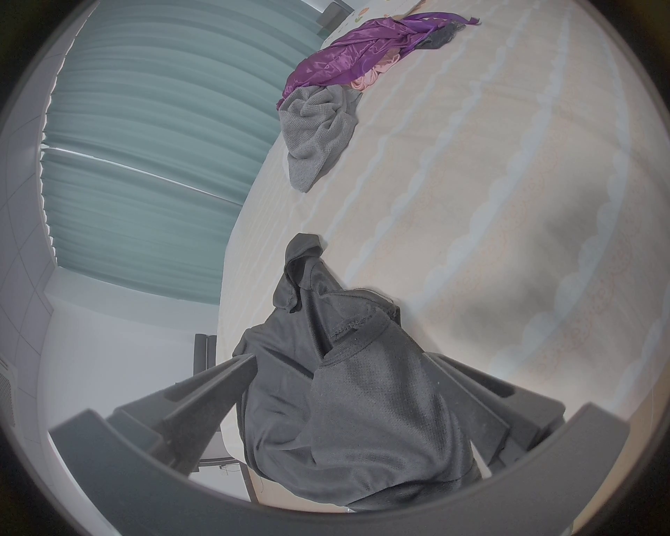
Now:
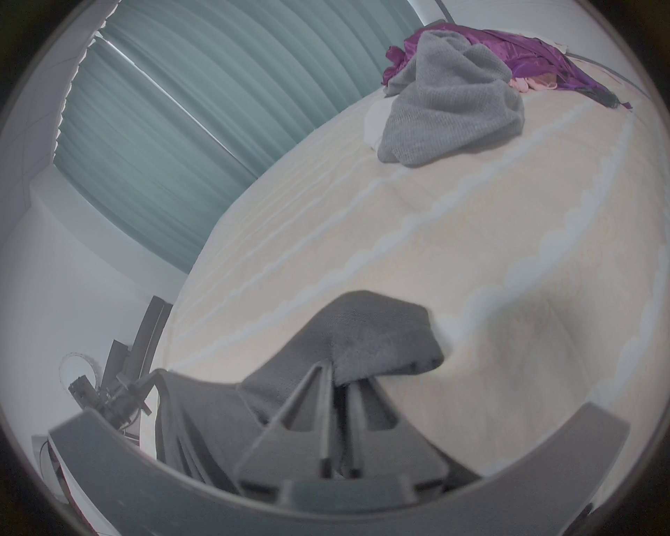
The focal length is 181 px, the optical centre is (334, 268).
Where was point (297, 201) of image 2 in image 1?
[269, 224]
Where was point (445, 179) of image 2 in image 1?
[313, 197]
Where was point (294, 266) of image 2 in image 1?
[274, 260]
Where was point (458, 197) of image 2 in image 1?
[316, 206]
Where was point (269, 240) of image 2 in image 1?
[262, 253]
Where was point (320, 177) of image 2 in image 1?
[276, 205]
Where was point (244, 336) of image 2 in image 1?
[264, 302]
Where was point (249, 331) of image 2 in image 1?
[265, 298]
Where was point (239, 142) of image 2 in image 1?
[215, 182]
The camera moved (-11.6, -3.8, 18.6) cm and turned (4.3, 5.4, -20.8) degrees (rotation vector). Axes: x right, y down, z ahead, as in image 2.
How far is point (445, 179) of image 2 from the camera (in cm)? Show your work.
In image 1: (313, 197)
Lens distortion: too large to triangulate
Depth by eye ≈ 12.8 cm
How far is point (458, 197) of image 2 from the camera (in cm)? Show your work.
In image 1: (316, 206)
Lens distortion: too large to triangulate
Depth by eye ≈ 11.3 cm
